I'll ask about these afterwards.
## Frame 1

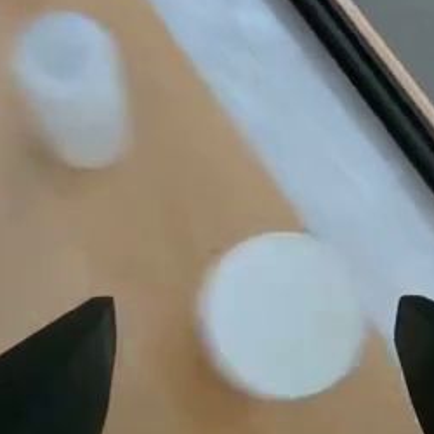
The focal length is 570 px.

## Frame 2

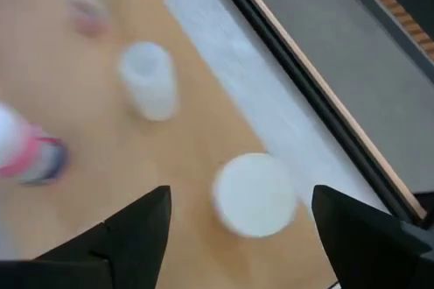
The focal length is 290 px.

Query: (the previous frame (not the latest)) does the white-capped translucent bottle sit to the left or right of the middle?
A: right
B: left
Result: B
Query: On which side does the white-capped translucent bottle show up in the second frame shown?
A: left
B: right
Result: A
